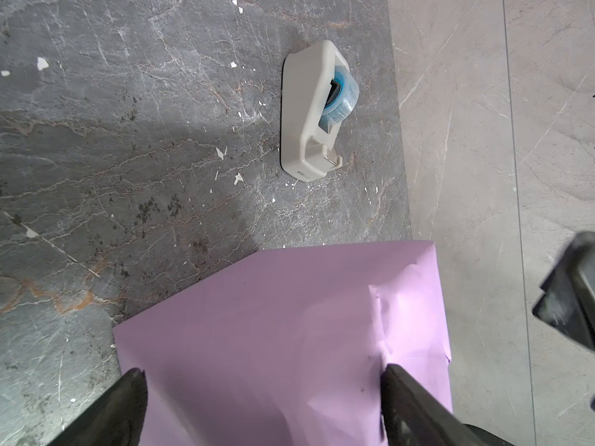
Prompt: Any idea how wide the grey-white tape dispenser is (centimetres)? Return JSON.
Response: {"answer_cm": 7}

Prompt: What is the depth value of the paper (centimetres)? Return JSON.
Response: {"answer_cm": 10}

